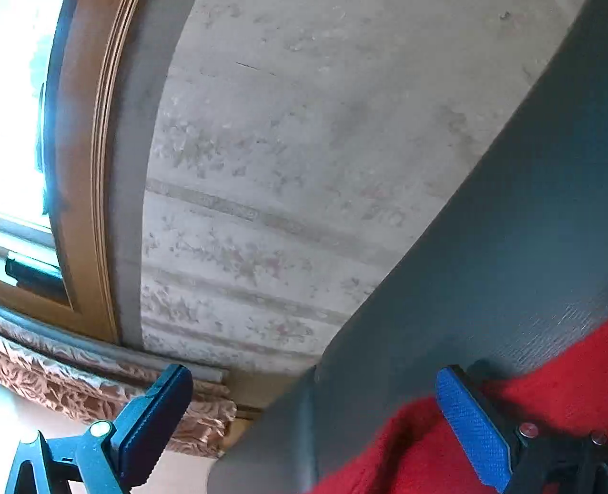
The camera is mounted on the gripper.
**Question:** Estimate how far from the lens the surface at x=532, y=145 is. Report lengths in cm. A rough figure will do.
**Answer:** Somewhere near 11 cm.

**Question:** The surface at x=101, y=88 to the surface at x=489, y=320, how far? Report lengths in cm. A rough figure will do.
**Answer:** Somewhere around 39 cm.

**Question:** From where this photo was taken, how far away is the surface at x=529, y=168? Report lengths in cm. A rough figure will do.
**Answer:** Looks like 11 cm.

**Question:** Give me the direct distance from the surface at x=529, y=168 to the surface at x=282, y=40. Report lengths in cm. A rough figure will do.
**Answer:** roughly 21 cm

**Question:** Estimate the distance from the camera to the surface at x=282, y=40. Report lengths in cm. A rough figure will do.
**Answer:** It's 21 cm away.

